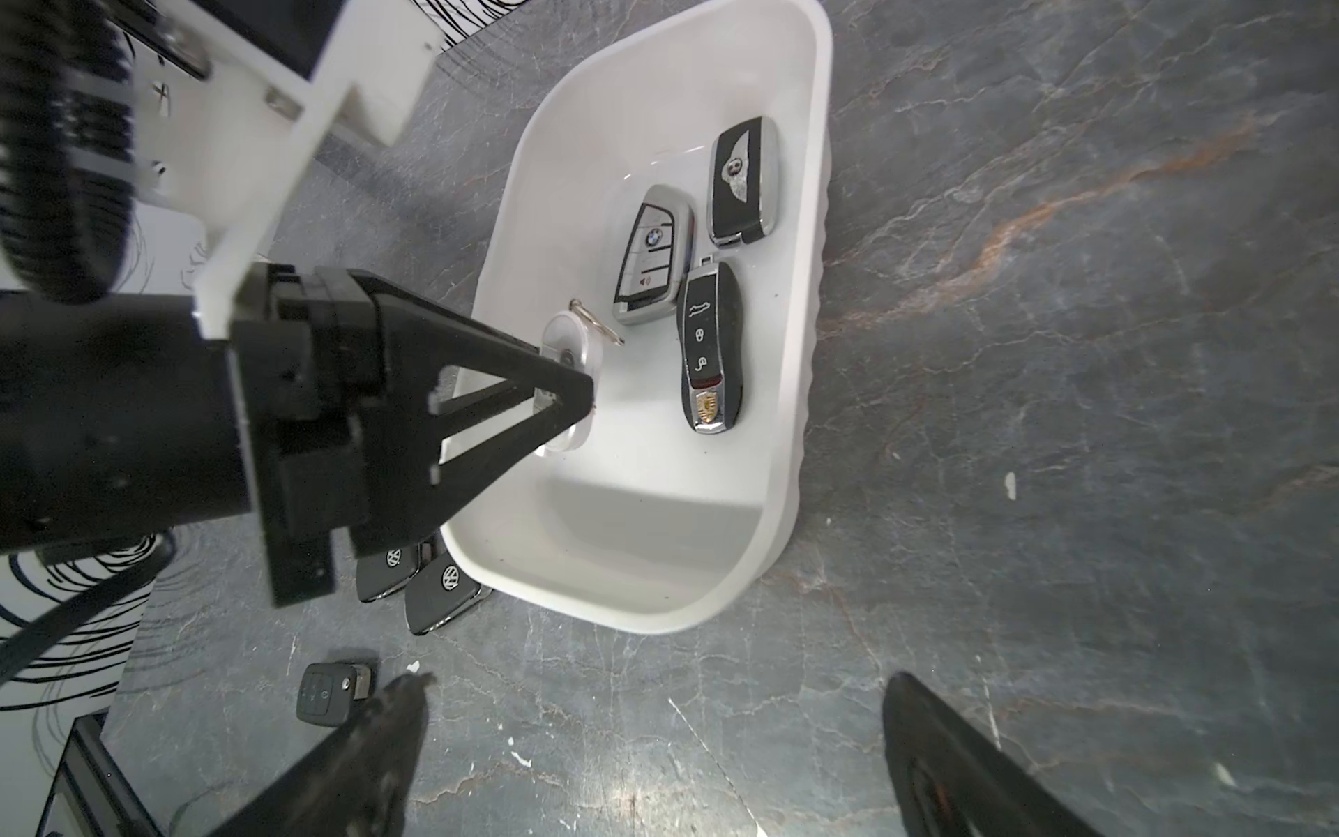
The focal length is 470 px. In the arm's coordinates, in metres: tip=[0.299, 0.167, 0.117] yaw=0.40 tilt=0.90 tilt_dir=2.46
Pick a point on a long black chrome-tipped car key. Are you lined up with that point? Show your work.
Long black chrome-tipped car key: pixel (708, 303)
Where the gripper would land if it went straight down: (801, 631)
Offset right in the image ≈ -0.027 m
Offset up in the image ≈ 0.132 m
Image right, in the arm's axes = (cos(yaw), sin(yaw)) = (cos(0.40), sin(0.40)) = (0.921, 0.389)
Image up, in the arm's axes = (-sin(yaw), cos(yaw)) = (-0.389, 0.921)
Move = offset right × image right + offset up × image up = -0.027 × (0.921, 0.389) + 0.132 × (-0.389, 0.921) = (-0.076, 0.111) m
Goal = tip + move = (0.299, 0.167) + (-0.076, 0.111) = (0.223, 0.278) m
Length of the move = √((-0.076)² + 0.111²) = 0.135 m
Lined up (within 0.02 m)? 0.135 ≥ 0.02, so no
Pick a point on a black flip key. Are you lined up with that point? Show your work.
Black flip key: pixel (443, 591)
Where the gripper would land if it went straight down: (801, 631)
Offset right in the image ≈ -0.196 m
Offset up in the image ≈ 0.009 m
Image right, in the arm's axes = (cos(yaw), sin(yaw)) = (cos(0.40), sin(0.40)) = (0.921, 0.389)
Image up, in the arm's axes = (-sin(yaw), cos(yaw)) = (-0.389, 0.921)
Move = offset right × image right + offset up × image up = -0.196 × (0.921, 0.389) + 0.009 × (-0.389, 0.921) = (-0.184, -0.068) m
Goal = tip + move = (0.299, 0.167) + (-0.184, -0.068) = (0.115, 0.099) m
Length of the move = √((-0.184)² + (-0.068)²) = 0.196 m
Lined up (within 0.02 m)? 0.196 ≥ 0.02, so no
